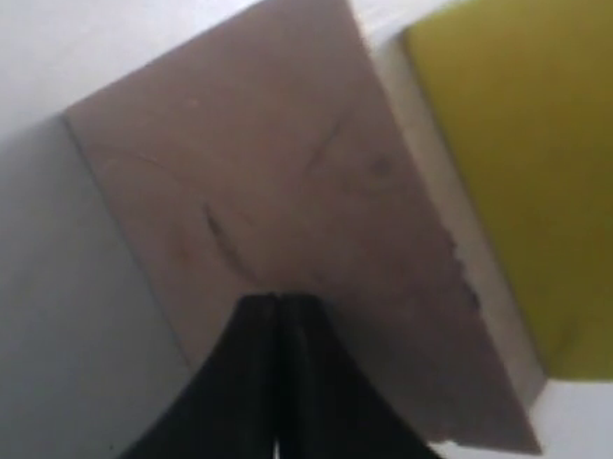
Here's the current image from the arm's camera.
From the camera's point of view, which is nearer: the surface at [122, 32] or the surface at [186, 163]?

surface at [186, 163]

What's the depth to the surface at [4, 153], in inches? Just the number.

5.4

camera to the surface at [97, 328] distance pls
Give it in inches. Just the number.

5.8

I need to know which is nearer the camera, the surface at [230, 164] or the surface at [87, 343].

surface at [230, 164]

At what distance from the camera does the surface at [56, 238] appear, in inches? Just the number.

5.6

